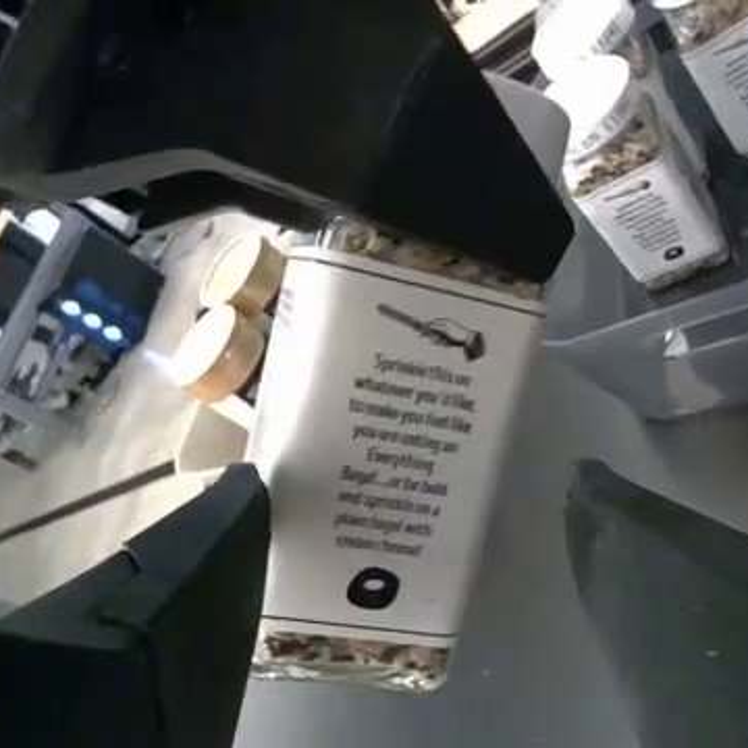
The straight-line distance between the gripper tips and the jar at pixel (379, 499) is 6 mm.
